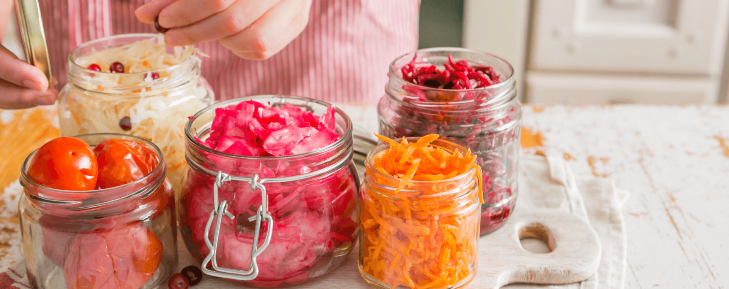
Between the jar with sauerkraut at (x=134, y=92) and the metal clasp, which is at greater depth?
=> the jar with sauerkraut
What's the distance from my viewpoint to the jar rim at (x=259, y=158)?
=> 50.2 centimeters
will need to grip the metal clasp, how wide is it
=> 4.0 centimeters
The metal clasp — how long is it?
=> 6.0 centimeters
how long is the thing, the jar rim at (x=259, y=158)
=> 10.6 centimeters
